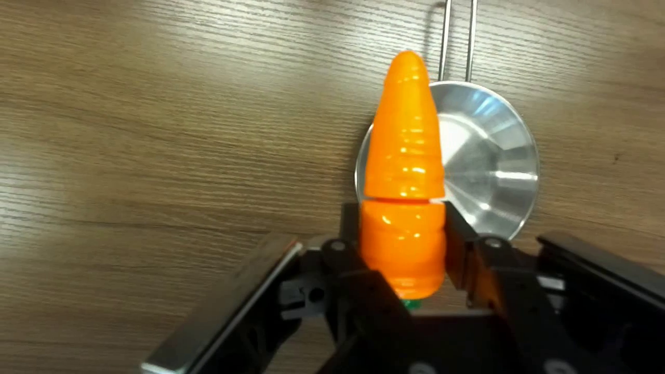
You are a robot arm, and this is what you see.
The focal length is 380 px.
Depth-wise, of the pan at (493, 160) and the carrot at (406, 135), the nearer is the carrot.
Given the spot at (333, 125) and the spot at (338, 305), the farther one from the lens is the spot at (333, 125).
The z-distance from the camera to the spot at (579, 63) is 30.8 cm.
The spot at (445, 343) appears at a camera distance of 7.7 cm.
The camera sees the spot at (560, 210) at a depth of 32.1 cm.
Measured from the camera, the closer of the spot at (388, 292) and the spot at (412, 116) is the spot at (388, 292).
